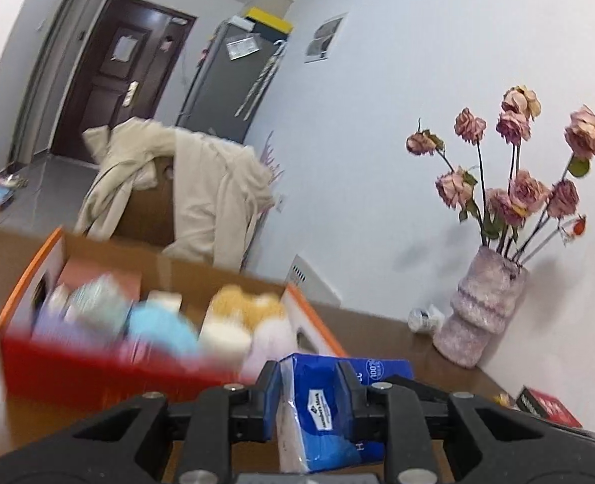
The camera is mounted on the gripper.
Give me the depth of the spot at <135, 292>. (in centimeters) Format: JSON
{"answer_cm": 40}
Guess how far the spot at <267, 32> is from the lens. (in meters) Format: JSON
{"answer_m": 2.75}
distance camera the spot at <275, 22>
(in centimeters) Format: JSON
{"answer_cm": 278}
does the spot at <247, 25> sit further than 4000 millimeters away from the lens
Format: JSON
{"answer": false}
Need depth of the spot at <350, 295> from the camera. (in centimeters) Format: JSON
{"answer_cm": 124}
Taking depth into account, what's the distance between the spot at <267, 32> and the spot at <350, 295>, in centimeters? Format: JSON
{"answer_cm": 247}
